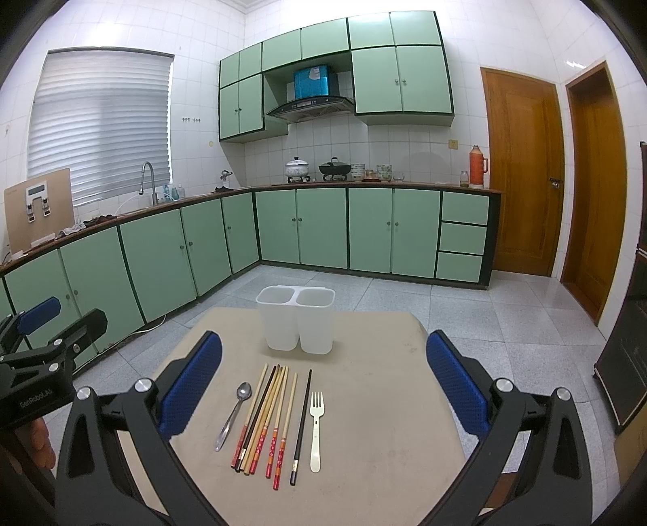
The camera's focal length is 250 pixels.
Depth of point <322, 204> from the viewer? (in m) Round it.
It's about 2.02 m away.

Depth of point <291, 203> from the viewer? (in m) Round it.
It's about 2.13 m away.

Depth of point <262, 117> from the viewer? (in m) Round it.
It's about 2.04 m away.

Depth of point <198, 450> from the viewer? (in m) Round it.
It's about 0.26 m away.

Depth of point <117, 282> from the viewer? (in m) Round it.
It's about 1.12 m away.

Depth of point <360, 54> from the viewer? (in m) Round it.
It's about 1.48 m away.

